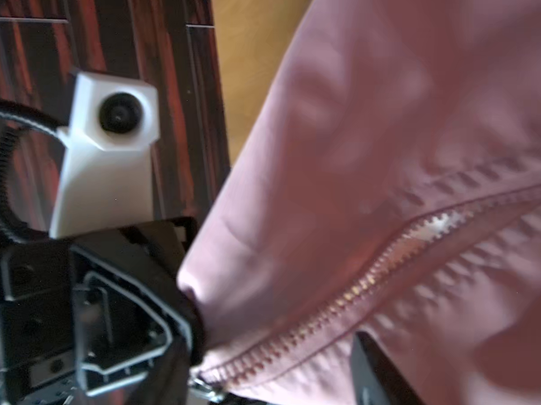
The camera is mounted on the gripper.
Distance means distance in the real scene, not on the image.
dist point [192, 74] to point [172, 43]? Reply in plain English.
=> roughly 7.3 cm
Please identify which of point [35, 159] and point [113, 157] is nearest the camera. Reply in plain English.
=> It looks like point [113, 157] is nearer.
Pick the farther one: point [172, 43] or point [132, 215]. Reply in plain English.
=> I'd go with point [172, 43].
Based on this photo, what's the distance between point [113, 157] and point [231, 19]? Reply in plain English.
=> Looks like 45.7 cm.
